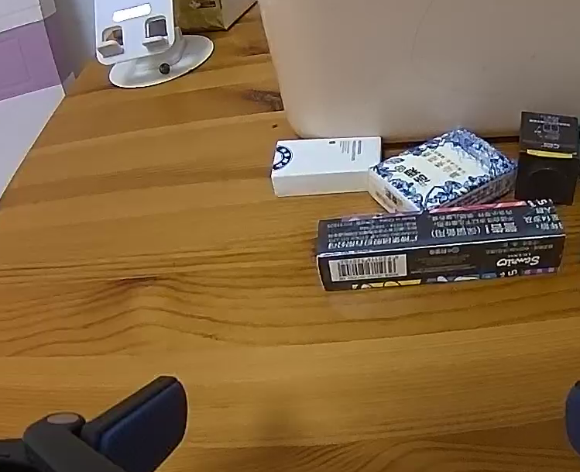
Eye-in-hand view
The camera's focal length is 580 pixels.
Question: how far apart the surface at (536,415) and the surface at (186,339)
Answer: 16.0 centimeters

Question: How far off is the white phone stand from whoever took this picture?
Answer: 43.3 centimeters

Question: Please identify which of the beige plastic bin at pixel (494,12) and the surface at (9,53) is nearest the camera.
Answer: the beige plastic bin at pixel (494,12)

Question: The white box at pixel (325,164) — depth?
Answer: 32.1 centimeters

